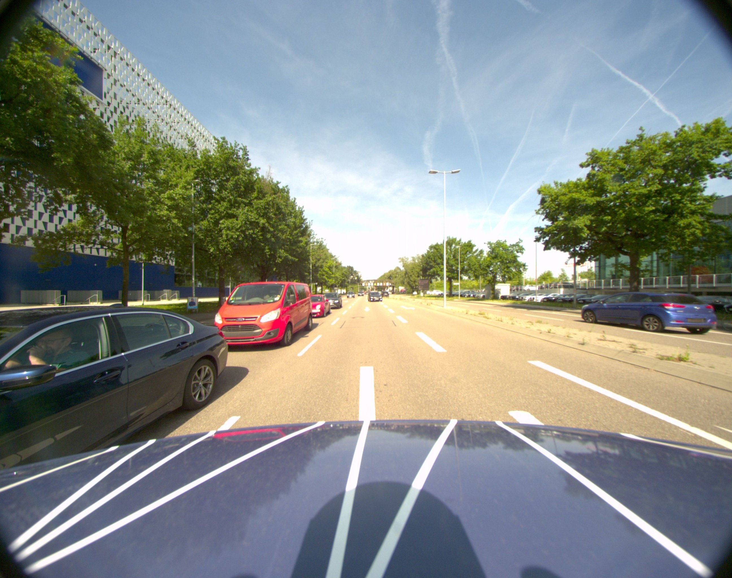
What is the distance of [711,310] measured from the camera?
7817mm

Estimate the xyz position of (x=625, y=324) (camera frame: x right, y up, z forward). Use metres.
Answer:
(10.11, -1.29, 10.06)

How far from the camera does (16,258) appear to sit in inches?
808

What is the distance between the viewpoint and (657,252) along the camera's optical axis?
1863cm

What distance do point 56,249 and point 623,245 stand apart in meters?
37.3

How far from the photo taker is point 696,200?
47.3ft

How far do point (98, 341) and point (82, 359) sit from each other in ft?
0.58

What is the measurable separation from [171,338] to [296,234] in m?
30.8

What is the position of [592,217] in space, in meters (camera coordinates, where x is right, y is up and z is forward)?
(15.26, 5.05, 17.45)

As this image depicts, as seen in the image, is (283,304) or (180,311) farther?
(180,311)

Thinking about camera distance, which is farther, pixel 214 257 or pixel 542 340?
pixel 214 257

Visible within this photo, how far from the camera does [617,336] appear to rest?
8800 mm

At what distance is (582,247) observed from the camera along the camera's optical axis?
20.4 meters

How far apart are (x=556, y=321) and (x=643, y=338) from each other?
5.07 m

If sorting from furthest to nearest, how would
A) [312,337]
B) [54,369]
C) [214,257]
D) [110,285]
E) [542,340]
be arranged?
[110,285] > [214,257] > [312,337] > [542,340] > [54,369]

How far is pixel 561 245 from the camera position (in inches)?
820

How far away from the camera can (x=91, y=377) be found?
235cm

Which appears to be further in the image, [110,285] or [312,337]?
[110,285]

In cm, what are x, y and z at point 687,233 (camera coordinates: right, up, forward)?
(1838, 334, 1476)

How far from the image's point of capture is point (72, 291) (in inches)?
955

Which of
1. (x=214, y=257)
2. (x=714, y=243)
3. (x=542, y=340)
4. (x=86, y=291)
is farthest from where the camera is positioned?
(x=86, y=291)

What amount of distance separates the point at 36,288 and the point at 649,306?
1585 inches

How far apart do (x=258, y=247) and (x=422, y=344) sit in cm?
2016
